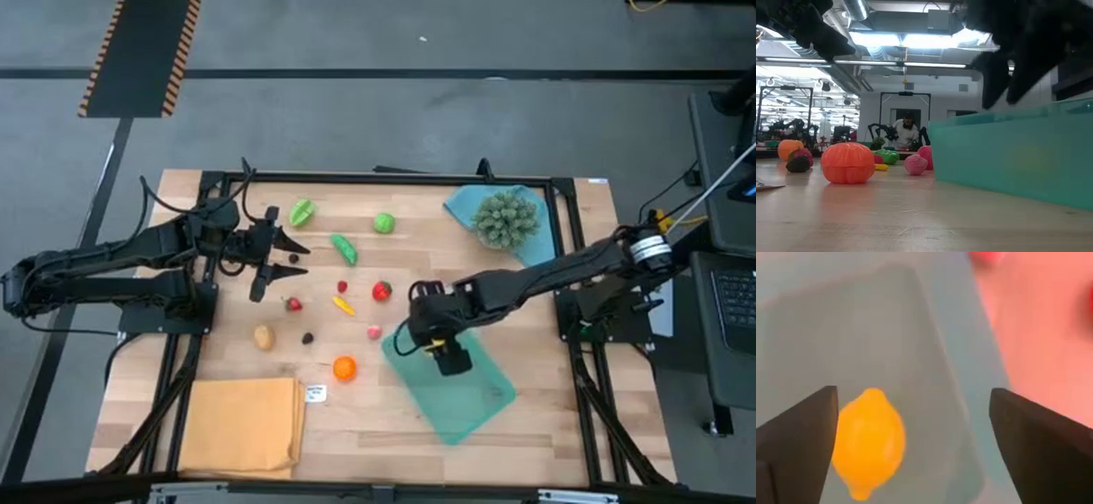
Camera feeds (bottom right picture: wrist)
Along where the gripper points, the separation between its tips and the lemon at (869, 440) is 3.5 cm.
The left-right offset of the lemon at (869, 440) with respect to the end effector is 1.8 cm left.
